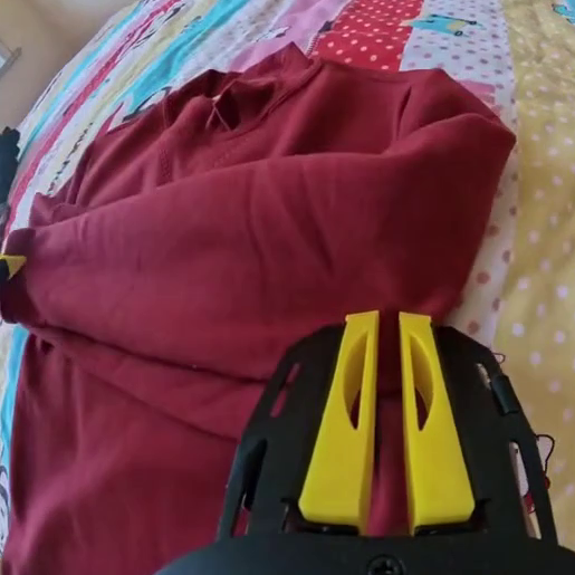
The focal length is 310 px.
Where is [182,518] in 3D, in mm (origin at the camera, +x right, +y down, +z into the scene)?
(-82, 148, 175)

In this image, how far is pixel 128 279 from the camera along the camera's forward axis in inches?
8.51

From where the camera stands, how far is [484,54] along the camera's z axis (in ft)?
0.739

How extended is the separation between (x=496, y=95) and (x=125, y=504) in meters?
0.437

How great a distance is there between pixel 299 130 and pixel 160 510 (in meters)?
0.288

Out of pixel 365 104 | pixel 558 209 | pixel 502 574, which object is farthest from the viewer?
pixel 365 104

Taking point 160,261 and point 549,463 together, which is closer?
point 549,463

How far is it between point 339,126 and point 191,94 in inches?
7.98

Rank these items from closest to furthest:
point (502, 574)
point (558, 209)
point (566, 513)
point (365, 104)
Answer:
point (502, 574) < point (566, 513) < point (558, 209) < point (365, 104)

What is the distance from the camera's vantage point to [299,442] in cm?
7.2

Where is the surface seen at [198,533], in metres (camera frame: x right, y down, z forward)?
(-0.071, 0.155, 0.168)

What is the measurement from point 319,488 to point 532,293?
16.4 centimetres

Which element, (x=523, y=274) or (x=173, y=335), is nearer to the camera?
(x=523, y=274)

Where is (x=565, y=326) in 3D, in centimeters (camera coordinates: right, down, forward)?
(15.7, 1.9, 12.9)

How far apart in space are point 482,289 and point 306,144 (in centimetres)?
15.9

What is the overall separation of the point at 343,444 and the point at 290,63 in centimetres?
33.1

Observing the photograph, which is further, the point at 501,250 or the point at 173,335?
the point at 173,335

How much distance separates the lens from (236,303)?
18.0 cm

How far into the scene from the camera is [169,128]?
0.302 metres

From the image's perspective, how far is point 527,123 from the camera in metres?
0.178

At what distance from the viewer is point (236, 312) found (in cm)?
18.0

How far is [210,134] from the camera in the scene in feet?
0.909

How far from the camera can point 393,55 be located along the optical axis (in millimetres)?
260
